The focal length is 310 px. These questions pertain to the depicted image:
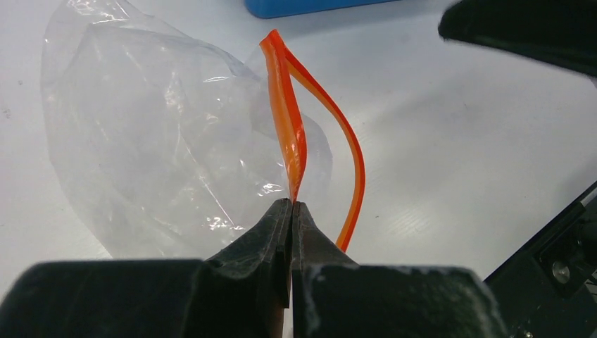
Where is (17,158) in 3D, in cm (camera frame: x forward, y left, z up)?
(29.9, 28.2, 1.4)

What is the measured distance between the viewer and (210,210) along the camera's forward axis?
327mm

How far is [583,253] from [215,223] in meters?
0.520

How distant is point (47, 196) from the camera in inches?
11.71

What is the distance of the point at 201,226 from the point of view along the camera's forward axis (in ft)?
1.054

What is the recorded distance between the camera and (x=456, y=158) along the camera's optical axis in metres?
0.437

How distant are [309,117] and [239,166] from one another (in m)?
0.112

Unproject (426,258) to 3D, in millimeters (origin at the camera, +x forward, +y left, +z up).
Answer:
(385, -157, -109)

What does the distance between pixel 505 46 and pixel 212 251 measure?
29.2 centimetres

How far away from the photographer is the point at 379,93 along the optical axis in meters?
0.433

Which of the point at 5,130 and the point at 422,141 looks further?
the point at 422,141

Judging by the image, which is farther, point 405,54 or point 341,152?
point 405,54

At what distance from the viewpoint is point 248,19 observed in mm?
410

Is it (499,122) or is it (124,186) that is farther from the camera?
(499,122)

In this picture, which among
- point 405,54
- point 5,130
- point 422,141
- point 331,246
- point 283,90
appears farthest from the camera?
point 405,54

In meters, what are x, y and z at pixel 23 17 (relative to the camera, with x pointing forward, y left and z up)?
(0.336, 0.309, 0.171)

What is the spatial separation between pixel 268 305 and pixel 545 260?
1.648 feet

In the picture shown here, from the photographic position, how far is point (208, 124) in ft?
1.169

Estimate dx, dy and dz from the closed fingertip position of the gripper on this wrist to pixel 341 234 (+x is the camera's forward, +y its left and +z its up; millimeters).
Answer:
(214, -51, -57)

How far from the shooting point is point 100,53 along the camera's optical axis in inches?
13.43

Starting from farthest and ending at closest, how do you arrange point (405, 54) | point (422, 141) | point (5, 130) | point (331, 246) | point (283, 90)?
point (405, 54) > point (422, 141) > point (5, 130) > point (283, 90) > point (331, 246)

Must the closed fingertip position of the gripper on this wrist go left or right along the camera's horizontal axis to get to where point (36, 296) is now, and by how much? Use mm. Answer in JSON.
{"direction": "left", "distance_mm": 23}

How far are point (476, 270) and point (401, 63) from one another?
310 mm

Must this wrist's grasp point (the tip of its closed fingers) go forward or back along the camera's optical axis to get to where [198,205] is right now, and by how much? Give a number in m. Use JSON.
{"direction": "forward", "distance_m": 0.176}

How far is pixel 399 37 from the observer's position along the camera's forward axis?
1.545 feet

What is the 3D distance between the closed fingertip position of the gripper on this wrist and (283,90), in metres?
0.058

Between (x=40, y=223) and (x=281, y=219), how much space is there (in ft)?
0.986
